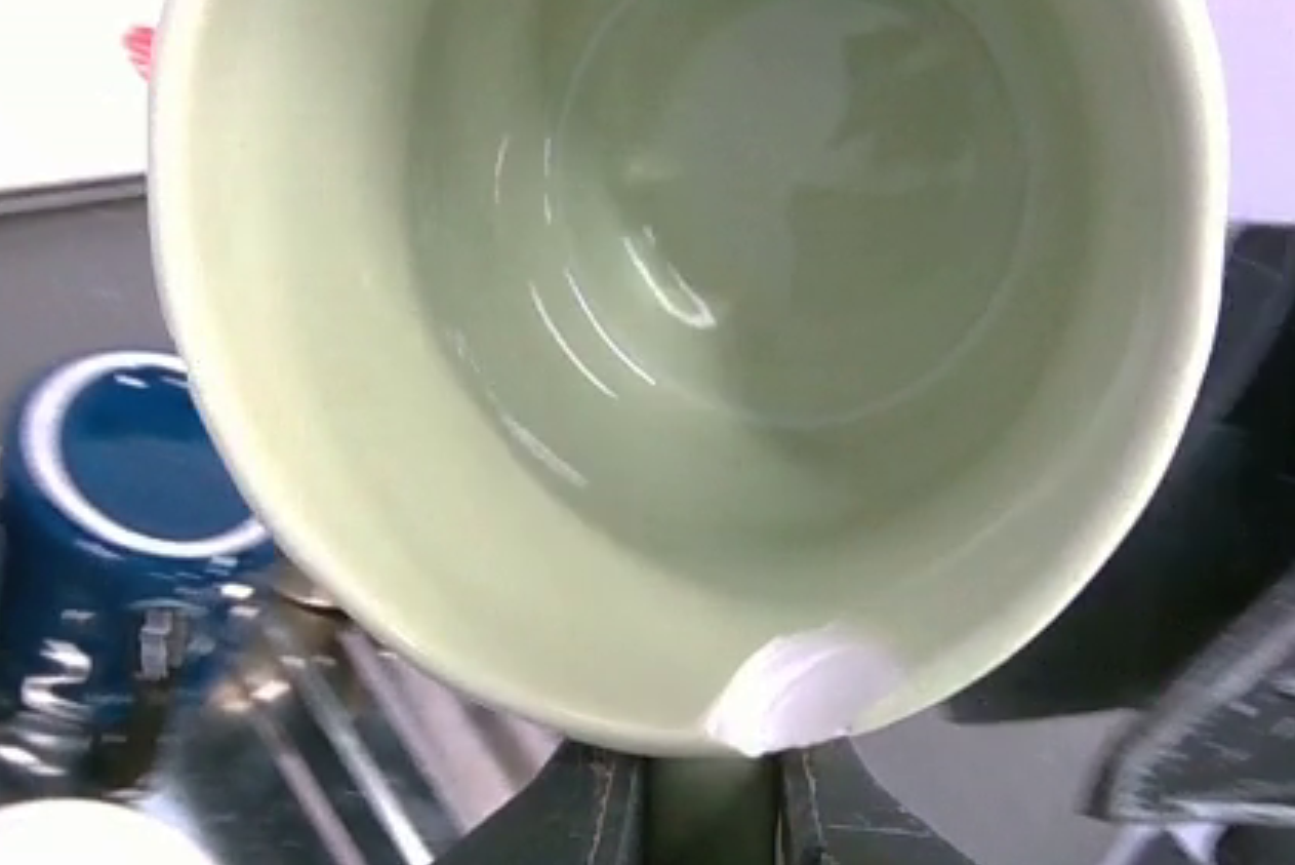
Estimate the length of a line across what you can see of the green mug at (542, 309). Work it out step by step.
Physical size ≈ 8.8 cm
Edge pixels: (167, 309), (1213, 309)
Size in the image = 1213 − 167 = 1046 px
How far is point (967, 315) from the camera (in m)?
0.141
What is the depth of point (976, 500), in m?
0.126
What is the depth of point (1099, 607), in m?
0.234
